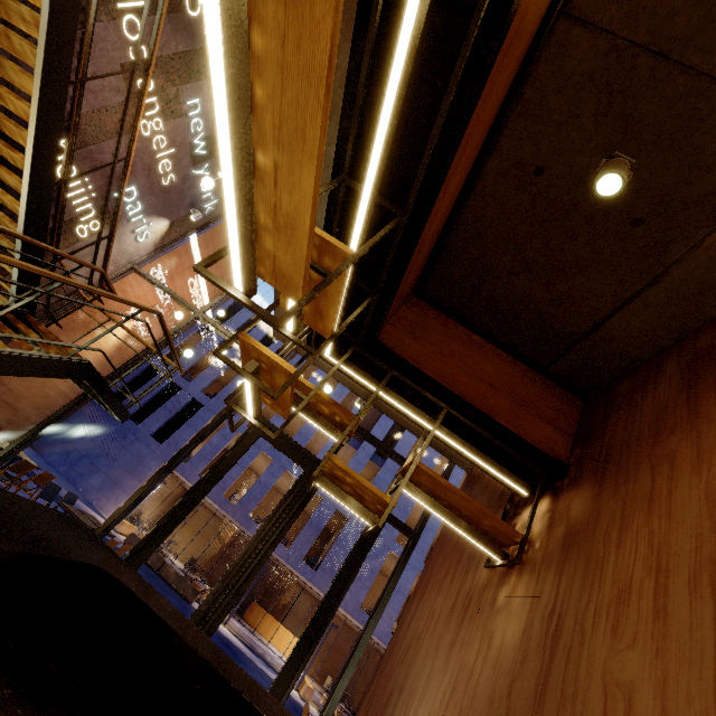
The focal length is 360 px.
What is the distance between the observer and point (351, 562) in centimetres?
566

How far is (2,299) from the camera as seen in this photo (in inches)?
205

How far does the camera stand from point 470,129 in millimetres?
2107

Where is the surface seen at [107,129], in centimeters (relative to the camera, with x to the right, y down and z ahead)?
(-418, -383, 599)

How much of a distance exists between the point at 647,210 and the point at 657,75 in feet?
2.49

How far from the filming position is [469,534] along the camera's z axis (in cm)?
292

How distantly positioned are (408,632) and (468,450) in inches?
90.8

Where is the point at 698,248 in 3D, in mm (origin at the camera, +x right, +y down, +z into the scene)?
(2251, -721, 2365)

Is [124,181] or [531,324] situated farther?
[124,181]

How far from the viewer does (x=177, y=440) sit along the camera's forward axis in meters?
22.4

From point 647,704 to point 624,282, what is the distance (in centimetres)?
251

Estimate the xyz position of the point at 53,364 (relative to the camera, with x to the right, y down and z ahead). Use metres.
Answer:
(-3.63, 0.07, 4.26)

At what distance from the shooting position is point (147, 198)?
731 cm

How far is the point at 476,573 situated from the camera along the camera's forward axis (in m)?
3.40

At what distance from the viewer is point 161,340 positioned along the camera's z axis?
23.1 ft

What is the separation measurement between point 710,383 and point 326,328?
7.95 feet

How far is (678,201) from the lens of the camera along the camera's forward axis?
7.45 ft

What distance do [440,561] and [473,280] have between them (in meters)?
3.39

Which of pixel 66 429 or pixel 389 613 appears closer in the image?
pixel 389 613

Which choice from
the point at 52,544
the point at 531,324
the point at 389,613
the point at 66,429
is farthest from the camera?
the point at 66,429

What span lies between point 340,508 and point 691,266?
22344 mm

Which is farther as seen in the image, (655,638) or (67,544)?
(67,544)

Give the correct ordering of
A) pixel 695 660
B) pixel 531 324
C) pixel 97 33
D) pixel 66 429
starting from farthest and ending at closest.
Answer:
1. pixel 66 429
2. pixel 97 33
3. pixel 531 324
4. pixel 695 660
